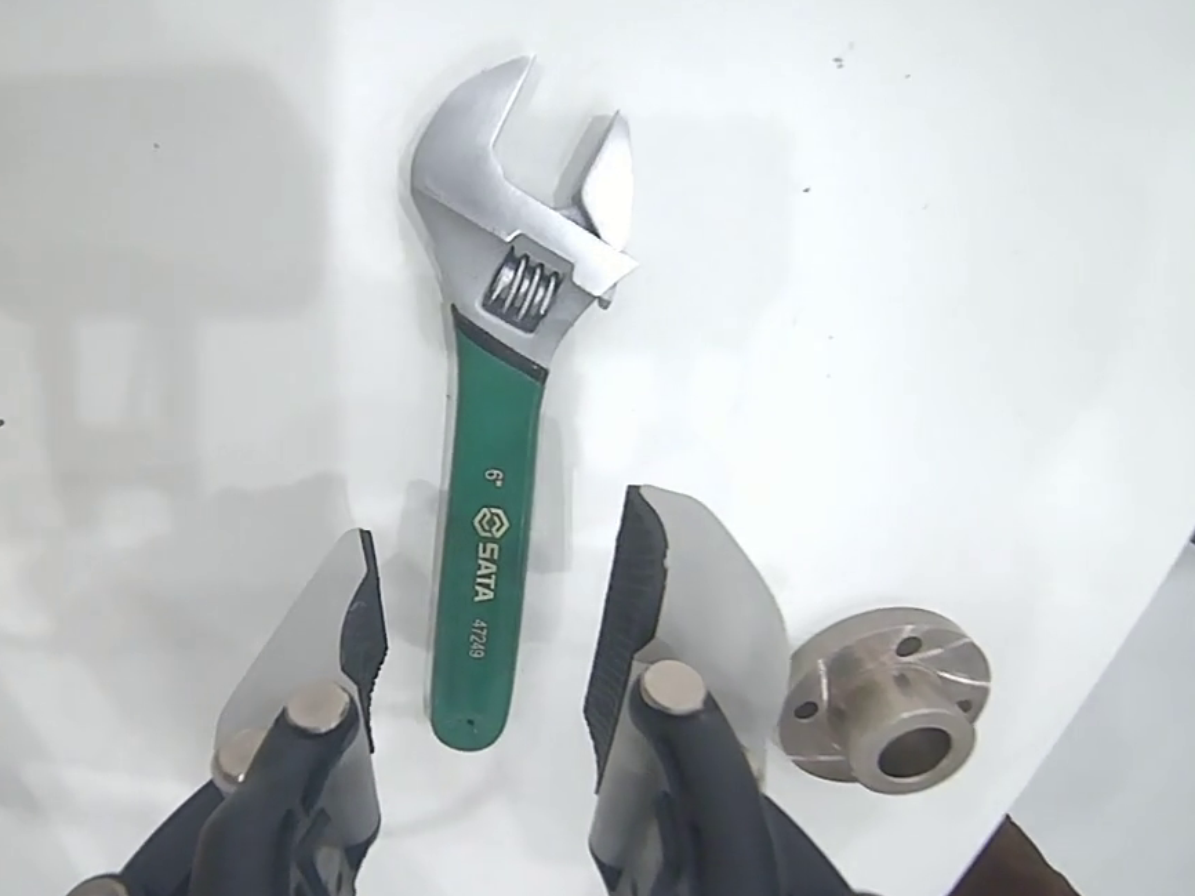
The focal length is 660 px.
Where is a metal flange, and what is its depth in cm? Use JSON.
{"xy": [886, 695], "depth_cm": 15.7}
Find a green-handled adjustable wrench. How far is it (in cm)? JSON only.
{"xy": [518, 265], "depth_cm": 12.0}
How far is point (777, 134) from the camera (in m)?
0.12
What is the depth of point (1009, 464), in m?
0.15
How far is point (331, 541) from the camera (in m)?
0.16
